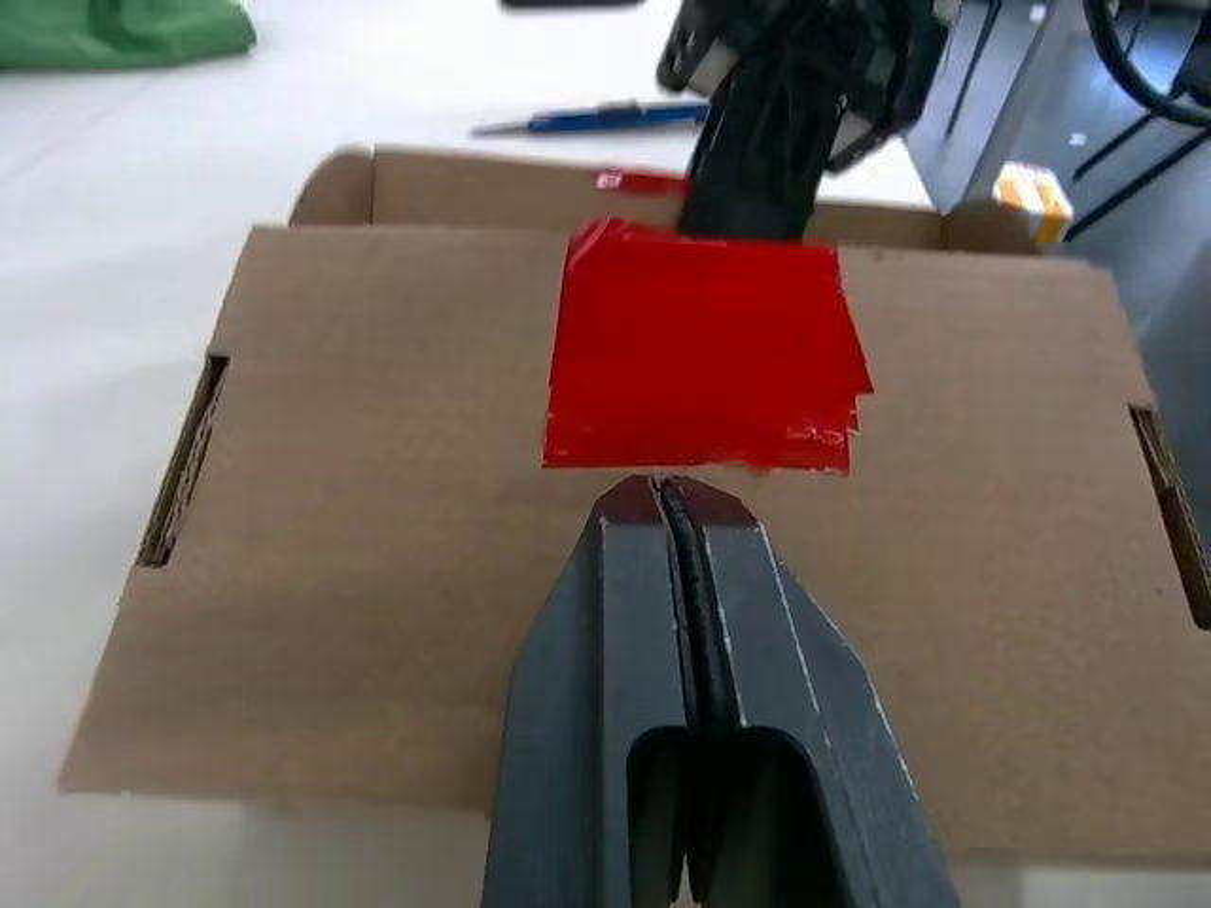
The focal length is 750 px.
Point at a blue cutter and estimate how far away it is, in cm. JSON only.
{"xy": [589, 118], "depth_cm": 36.9}
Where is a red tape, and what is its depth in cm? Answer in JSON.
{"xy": [706, 352], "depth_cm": 12.3}
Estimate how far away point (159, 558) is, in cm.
10.5
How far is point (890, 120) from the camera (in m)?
0.19
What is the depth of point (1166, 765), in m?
0.10
